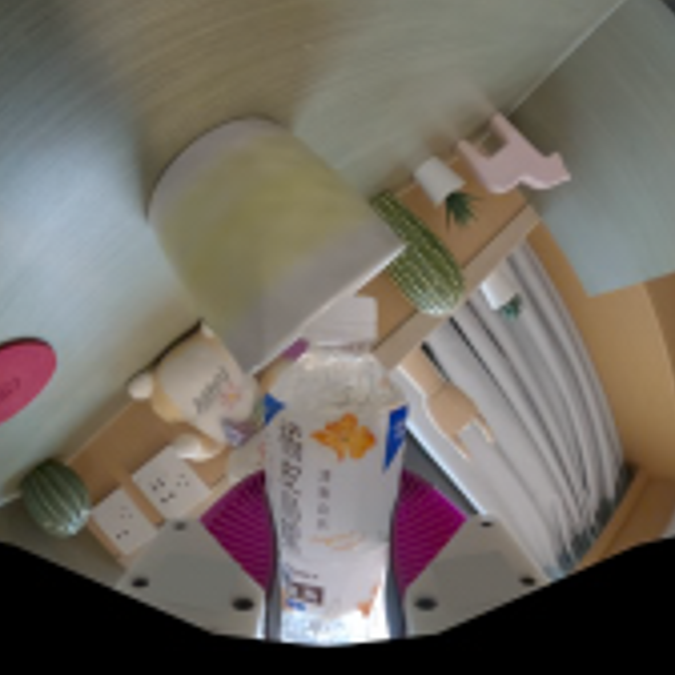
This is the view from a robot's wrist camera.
Which has the larger depth value, pixel <480, 395> or pixel <319, 102>? Tell me briefly.

Pixel <480, 395> is farther.

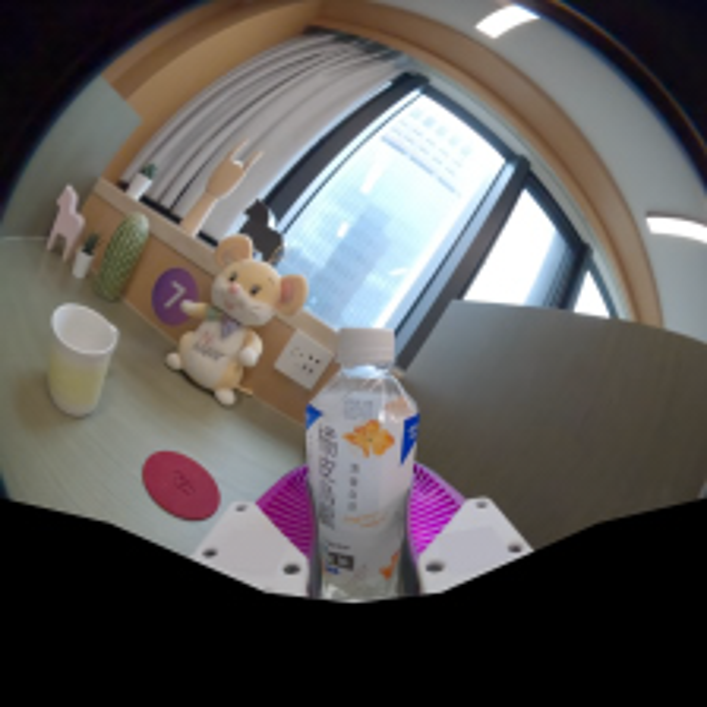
Which has the larger depth value, pixel <209, 260> or pixel <487, 244>? Tell me briefly.

Pixel <487, 244> is farther.

